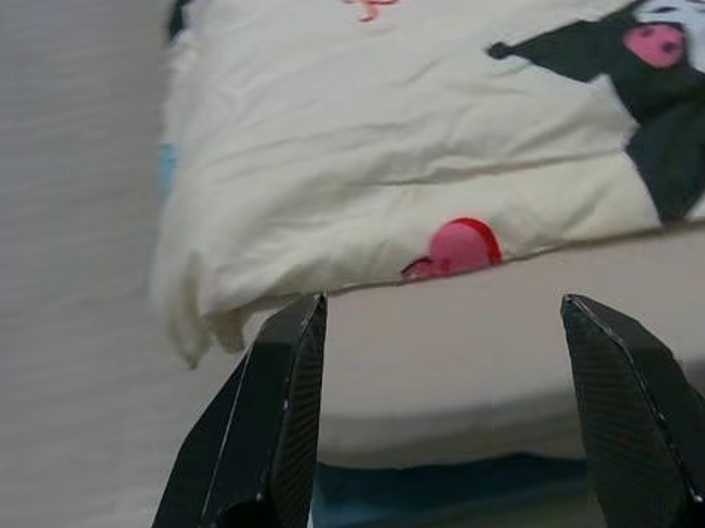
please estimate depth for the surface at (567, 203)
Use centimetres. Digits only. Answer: 40.6
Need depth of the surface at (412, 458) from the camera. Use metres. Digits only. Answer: 0.455
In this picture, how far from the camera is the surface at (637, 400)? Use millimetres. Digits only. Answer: 80
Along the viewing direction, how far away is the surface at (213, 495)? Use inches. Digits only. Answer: 2.7
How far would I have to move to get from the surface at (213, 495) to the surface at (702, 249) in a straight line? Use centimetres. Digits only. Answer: 42.1
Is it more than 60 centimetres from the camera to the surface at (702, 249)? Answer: No.
